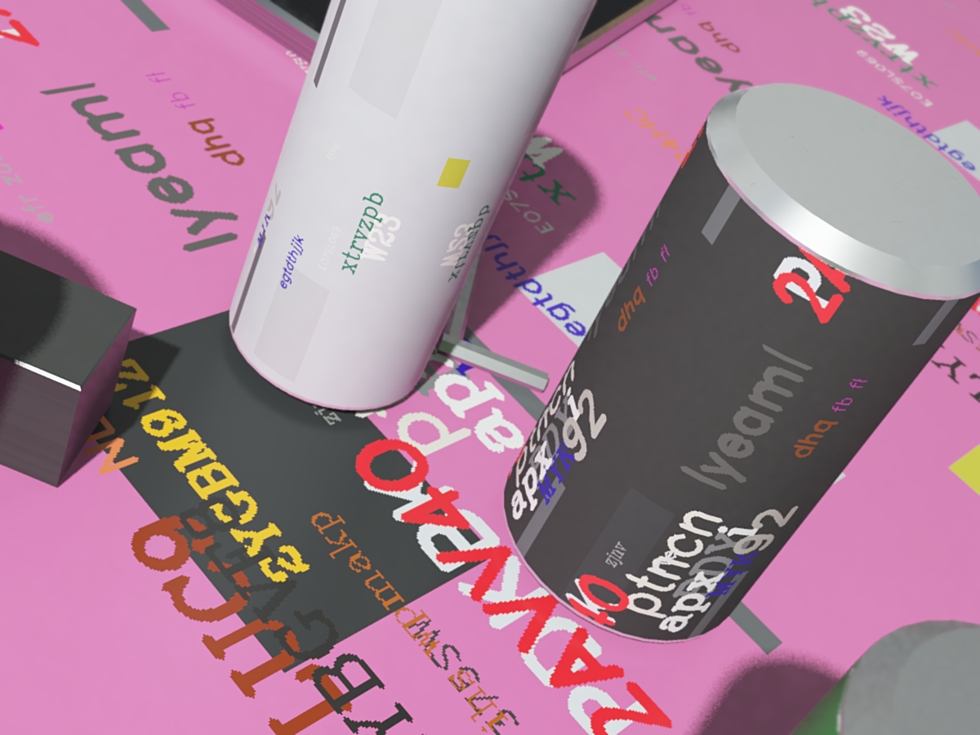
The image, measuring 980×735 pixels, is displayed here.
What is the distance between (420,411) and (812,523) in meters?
0.12

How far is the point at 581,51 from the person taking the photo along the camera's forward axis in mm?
531

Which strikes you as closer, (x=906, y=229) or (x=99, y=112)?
(x=906, y=229)

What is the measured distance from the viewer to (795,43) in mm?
633

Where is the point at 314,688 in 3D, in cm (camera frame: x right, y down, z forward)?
(-3.7, 6.7, 29.5)

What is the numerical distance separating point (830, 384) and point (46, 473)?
16.7cm

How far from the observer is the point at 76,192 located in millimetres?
381

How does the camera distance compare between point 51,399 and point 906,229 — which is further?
point 51,399

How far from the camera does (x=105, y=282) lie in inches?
14.17

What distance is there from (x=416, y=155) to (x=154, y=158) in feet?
0.43

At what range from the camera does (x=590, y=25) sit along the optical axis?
542 mm

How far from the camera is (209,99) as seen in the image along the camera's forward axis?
435 millimetres

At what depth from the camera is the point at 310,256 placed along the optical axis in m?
0.33

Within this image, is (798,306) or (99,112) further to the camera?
(99,112)

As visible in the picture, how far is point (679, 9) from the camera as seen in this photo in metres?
0.61

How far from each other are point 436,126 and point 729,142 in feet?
0.20

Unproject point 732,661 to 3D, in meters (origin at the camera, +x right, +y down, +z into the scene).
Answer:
(0.059, 0.072, 0.345)
